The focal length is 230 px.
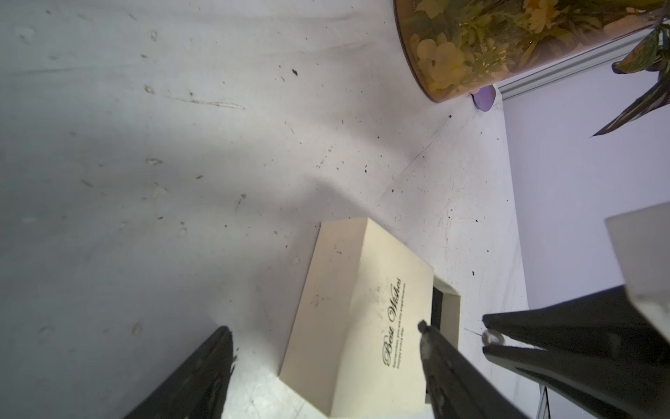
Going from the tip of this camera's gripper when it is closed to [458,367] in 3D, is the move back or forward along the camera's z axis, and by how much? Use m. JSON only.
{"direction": "back", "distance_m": 0.023}

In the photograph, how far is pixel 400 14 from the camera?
240 millimetres

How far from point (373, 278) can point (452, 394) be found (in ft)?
0.17

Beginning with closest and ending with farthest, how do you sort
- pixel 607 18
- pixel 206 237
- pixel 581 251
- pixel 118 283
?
1. pixel 118 283
2. pixel 206 237
3. pixel 607 18
4. pixel 581 251

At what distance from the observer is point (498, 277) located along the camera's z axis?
0.41m

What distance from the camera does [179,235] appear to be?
0.09 metres

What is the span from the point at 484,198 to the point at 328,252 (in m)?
0.39

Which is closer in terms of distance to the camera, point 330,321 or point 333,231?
point 330,321

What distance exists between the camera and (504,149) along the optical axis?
1.908 ft

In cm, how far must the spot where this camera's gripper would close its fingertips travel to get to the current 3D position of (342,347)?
0.9

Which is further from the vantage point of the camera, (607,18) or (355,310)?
(607,18)

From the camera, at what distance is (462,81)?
25.6cm

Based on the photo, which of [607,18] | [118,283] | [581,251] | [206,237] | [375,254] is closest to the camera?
[118,283]

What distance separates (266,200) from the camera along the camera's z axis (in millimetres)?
121

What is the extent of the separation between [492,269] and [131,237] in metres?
0.47

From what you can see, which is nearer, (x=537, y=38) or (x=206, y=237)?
(x=206, y=237)

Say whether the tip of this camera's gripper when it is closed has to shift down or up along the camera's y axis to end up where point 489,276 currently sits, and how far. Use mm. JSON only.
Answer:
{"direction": "down", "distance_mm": 54}

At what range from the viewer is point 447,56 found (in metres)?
0.23

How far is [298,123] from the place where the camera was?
0.14 metres

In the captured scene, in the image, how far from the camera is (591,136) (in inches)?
21.76

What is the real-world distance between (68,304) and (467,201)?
392 millimetres

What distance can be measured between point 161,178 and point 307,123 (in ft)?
0.28

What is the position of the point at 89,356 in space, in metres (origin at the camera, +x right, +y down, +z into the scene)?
(-0.075, 0.044, 0.074)

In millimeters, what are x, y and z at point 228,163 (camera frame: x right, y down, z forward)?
(-47, -19, 110)

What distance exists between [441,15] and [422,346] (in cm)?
26.3

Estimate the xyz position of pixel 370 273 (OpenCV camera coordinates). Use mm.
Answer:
(20, 31, 116)

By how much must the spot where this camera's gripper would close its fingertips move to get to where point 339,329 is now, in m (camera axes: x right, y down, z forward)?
(0.005, 0.000, 0.008)
